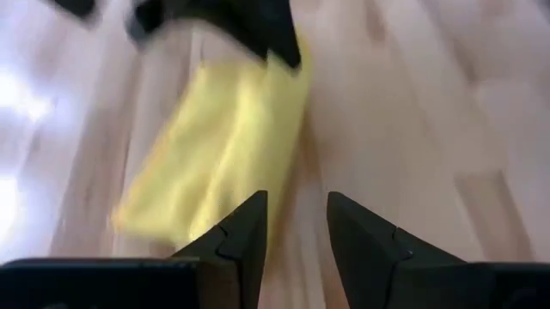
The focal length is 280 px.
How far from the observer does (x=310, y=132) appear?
19.3 centimetres

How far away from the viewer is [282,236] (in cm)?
16.7

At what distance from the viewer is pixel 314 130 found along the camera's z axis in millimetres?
193

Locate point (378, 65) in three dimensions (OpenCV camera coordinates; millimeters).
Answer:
(77, -70, 211)

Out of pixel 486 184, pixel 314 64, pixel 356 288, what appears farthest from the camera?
pixel 314 64

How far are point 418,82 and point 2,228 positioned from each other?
305 millimetres

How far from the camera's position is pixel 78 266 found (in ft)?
0.115

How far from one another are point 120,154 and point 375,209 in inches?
7.03

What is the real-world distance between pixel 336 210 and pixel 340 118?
115 mm

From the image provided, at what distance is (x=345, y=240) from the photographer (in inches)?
3.41

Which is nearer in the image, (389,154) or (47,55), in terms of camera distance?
(389,154)

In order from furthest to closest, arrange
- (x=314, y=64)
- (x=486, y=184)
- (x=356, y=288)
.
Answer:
(x=314, y=64), (x=486, y=184), (x=356, y=288)

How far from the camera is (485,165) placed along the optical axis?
172 mm

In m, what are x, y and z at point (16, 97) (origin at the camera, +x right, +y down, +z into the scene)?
(-0.220, -0.050, 0.232)

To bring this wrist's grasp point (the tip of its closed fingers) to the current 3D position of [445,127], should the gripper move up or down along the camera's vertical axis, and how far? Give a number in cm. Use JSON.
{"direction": "up", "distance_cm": 3.9}

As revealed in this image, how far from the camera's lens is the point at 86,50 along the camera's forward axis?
24.8cm

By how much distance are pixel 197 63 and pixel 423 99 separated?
0.176 meters

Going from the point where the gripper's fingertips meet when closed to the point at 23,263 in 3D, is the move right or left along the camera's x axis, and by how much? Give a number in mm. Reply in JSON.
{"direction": "left", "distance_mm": 42}

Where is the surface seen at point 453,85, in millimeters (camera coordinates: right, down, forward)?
(126, -51, 197)

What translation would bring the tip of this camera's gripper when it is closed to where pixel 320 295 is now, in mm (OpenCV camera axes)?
(13, 57, 43)

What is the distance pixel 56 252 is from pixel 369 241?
0.199 meters

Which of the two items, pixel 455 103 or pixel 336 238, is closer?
pixel 336 238

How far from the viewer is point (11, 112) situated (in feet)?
0.740

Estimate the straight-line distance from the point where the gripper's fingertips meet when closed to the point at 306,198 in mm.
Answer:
66

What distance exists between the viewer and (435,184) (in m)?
0.171

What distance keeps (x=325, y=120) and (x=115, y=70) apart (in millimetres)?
182
